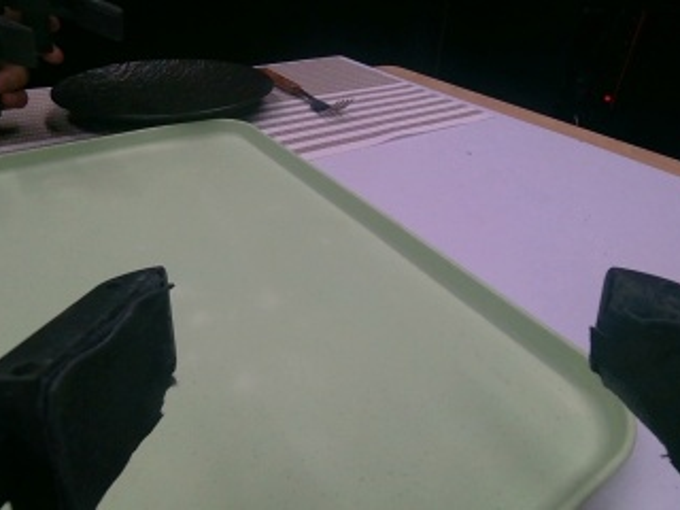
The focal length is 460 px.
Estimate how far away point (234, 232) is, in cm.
27.4
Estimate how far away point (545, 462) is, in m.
0.161
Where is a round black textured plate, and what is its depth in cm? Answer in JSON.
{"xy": [143, 90], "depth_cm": 47.4}
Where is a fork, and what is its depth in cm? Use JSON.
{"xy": [285, 83], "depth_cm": 53.1}
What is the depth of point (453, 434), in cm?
16.8
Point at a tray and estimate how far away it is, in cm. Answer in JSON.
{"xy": [377, 392], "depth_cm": 18.2}
